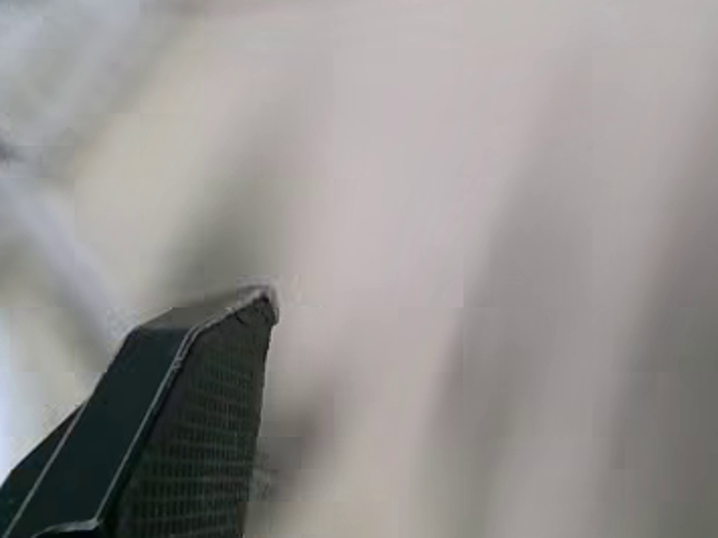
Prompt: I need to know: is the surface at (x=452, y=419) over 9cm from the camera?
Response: yep

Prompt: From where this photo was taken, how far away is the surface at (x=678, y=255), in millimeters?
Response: 178mm

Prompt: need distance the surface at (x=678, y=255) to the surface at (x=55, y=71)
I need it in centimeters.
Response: 27.1cm

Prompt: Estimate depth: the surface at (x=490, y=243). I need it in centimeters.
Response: 21.2cm

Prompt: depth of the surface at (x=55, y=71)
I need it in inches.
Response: 13.5in

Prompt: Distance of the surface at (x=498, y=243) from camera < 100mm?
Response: nope

